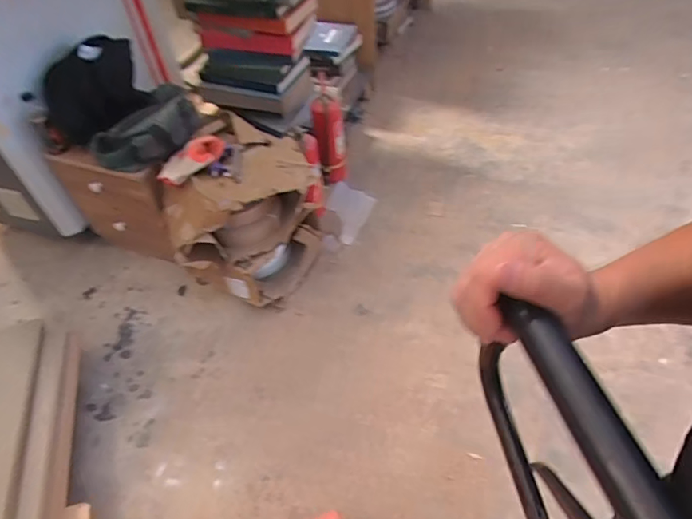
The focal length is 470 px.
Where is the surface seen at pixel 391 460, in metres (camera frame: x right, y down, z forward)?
(0.134, 0.592, 1.392)

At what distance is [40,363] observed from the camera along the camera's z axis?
138.9 cm

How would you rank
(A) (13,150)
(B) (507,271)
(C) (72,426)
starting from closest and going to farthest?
(B) (507,271)
(C) (72,426)
(A) (13,150)

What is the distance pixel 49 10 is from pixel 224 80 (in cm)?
61.4

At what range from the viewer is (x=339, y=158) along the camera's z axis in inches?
79.48

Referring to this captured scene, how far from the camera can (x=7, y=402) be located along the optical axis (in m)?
1.30

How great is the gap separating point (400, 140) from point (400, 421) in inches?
53.37

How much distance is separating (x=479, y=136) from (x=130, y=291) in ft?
5.68

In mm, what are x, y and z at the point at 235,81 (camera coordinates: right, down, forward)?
(-425, -682, 1790)

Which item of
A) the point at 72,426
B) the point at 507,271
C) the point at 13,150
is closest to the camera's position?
the point at 507,271

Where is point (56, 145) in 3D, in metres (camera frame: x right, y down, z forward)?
(-0.919, -0.361, 1.478)

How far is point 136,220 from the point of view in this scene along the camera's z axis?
162.2cm

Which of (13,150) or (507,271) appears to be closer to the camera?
(507,271)

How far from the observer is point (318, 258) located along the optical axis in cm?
181.1

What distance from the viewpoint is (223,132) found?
164.3cm

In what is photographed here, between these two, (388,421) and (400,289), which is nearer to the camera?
(388,421)

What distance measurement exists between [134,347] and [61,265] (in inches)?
20.01

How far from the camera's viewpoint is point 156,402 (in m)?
1.53

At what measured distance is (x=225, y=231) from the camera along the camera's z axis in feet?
5.34

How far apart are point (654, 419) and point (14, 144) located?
206.9 cm

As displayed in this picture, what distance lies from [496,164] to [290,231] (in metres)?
1.08

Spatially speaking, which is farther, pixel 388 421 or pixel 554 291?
pixel 388 421

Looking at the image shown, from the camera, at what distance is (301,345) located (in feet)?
5.32
